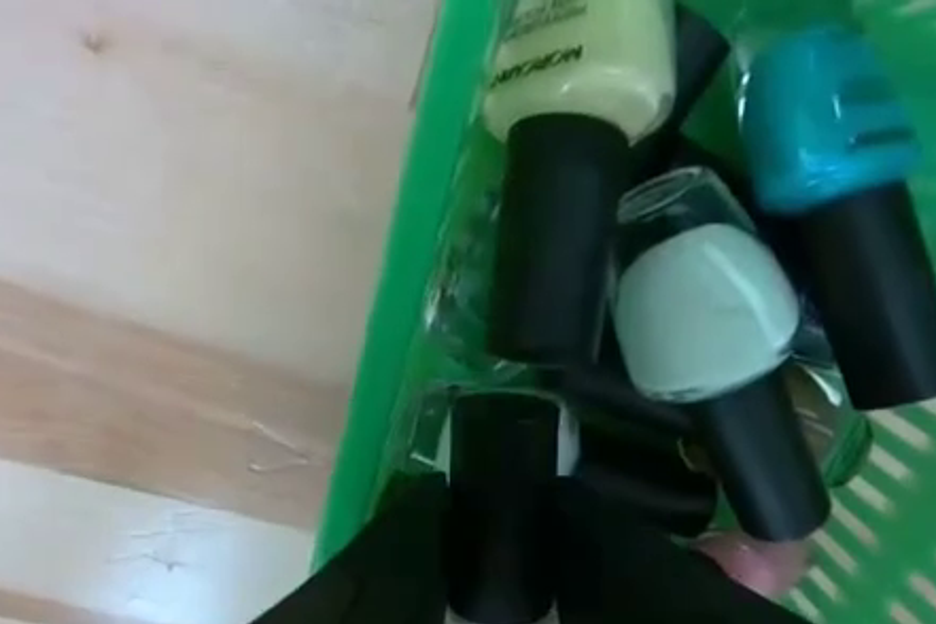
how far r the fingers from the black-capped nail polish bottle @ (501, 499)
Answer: 17 millimetres
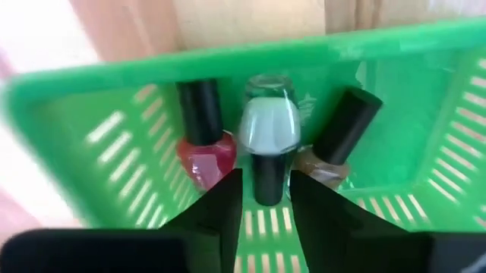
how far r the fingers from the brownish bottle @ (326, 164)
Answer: 28 millimetres
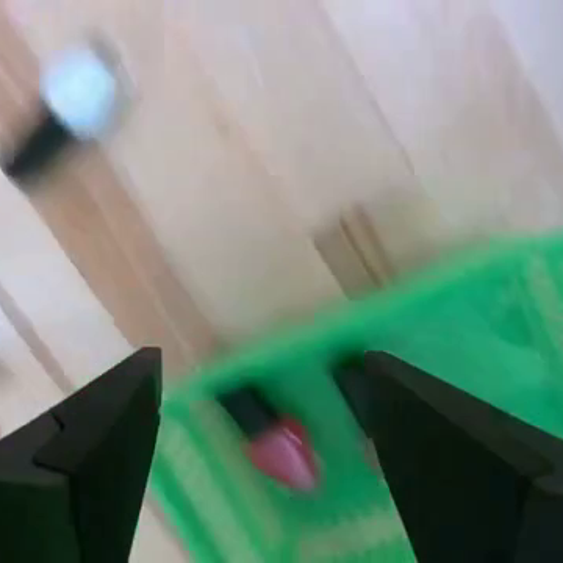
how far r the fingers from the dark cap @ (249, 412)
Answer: 106 millimetres
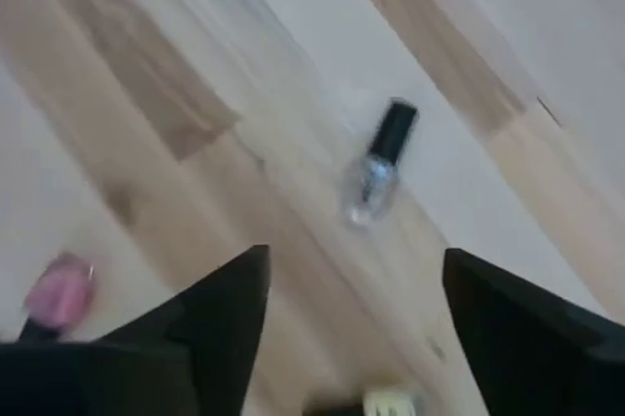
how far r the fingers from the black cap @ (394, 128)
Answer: 108 millimetres
